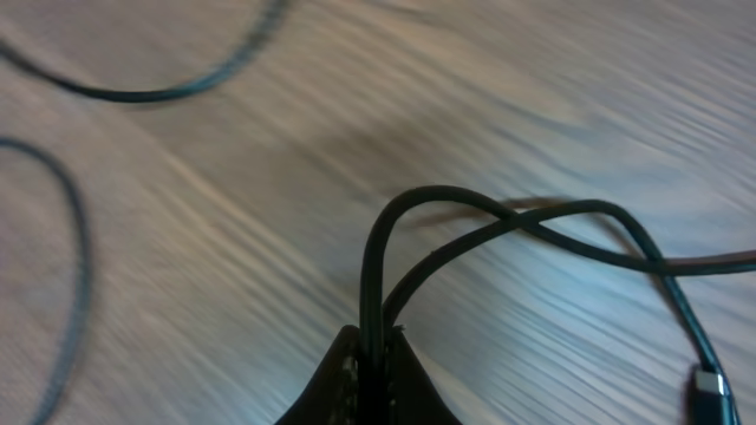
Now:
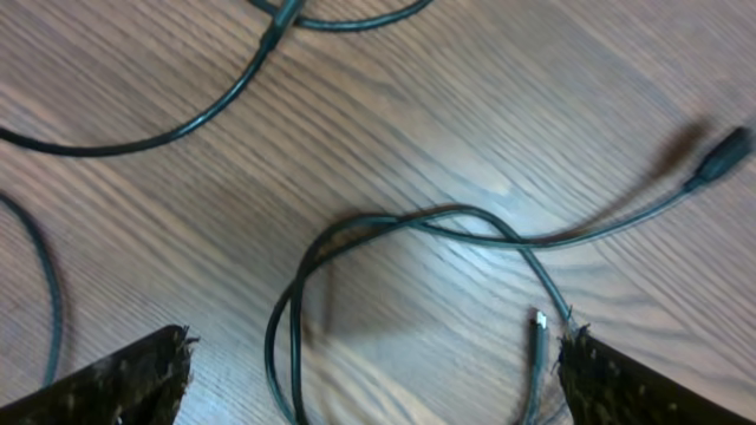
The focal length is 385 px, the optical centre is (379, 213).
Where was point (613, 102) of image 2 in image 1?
out of view
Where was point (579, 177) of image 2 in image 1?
[685, 97]
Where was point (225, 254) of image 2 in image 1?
[246, 212]
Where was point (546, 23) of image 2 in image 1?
out of view
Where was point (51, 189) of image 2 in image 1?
[91, 152]
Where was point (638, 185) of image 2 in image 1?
out of view
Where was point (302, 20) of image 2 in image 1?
out of view
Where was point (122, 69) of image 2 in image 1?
[159, 32]
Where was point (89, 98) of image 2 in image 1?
[129, 63]
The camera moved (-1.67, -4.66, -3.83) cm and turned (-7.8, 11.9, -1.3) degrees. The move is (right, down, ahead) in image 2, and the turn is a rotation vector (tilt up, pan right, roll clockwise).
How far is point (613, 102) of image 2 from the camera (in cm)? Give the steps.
Match in image 1: out of view, so can't triangulate
Depth by eye ≈ 20.4 cm
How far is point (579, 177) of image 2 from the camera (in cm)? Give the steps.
Match in image 1: (685, 97)
Lens distortion: small
Without the rotation = (685, 97) rotated by (7.8, -11.9, 1.3) degrees = (585, 62)
Shift in y = 62 - 177 = -115 px
Pixels from centre = 62 - 213 = -151 px
Depth = (focal length · move down - pixels from centre · move ahead) / shift = (385 · (-4.66) - (-151) · (-3.83)) / (-115) = (-1794.1 - 578.33) / (-115) = -2372.43 / (-115) = 20.6 cm
